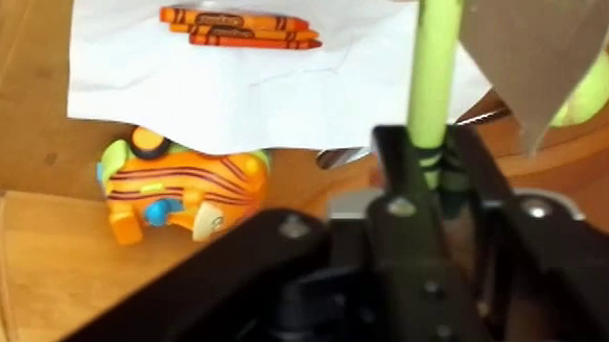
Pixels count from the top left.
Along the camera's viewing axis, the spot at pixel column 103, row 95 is 49.7 centimeters out.
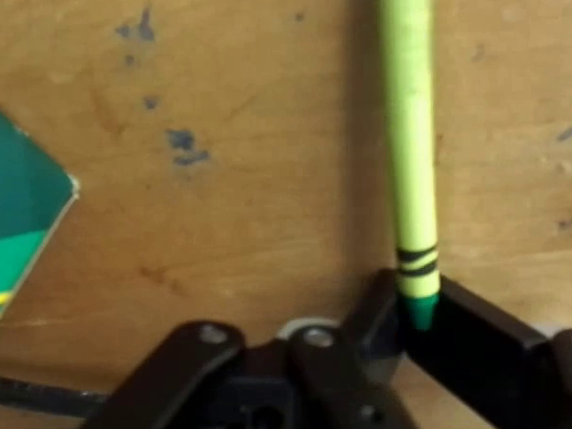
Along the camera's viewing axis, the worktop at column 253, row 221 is 15.9 centimeters out.
